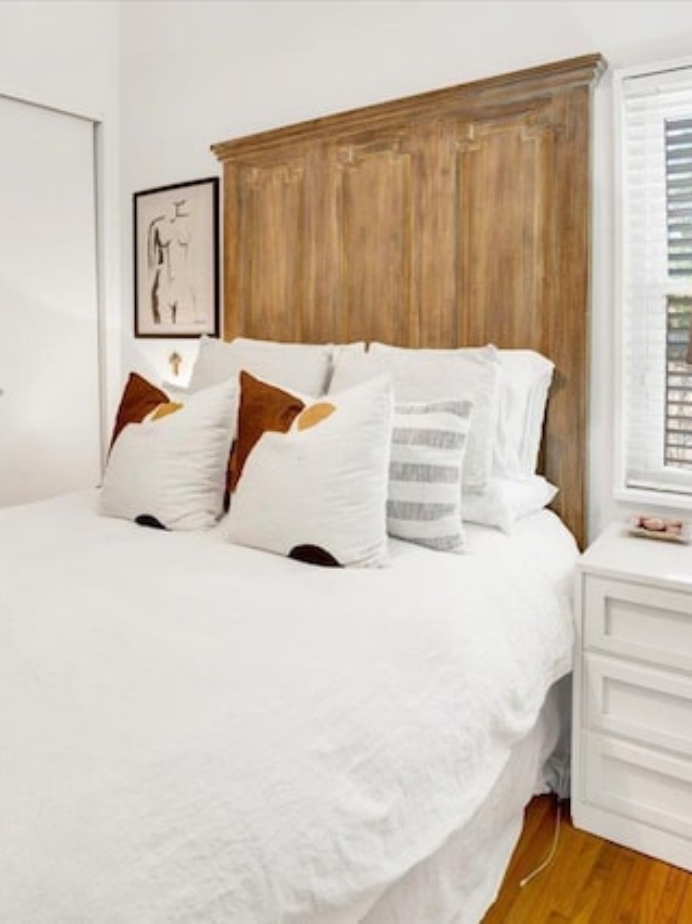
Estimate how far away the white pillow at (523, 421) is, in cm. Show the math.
Endpoints: (526, 349), (521, 477)
Physical size: about 36.9 cm
Size in the image = sqrt((526 - 521)^2 + (477 - 349)^2) = 128 px
Focal length: about 790 px
Distance = focal length * physical size / size in the image = 790 * 36.9 / 128 = 227.7 cm
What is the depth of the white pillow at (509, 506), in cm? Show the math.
Endpoints: (467, 524), (546, 479)
Physical size: about 24.5 cm
Size in the image = sqrt((546 - 467)^2 + (524 - 479)^2) = 91 px
Distance = focal length * physical size / size in the image = 790 * 24.5 / 91 = 212.7 cm
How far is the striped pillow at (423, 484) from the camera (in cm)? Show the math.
Endpoints: (432, 401), (425, 547)
Physical size: about 36.7 cm
Size in the image = sqrt((432 - 425)^2 + (547 - 401)^2) = 146 px
Distance = focal length * physical size / size in the image = 790 * 36.7 / 146 = 198.6 cm
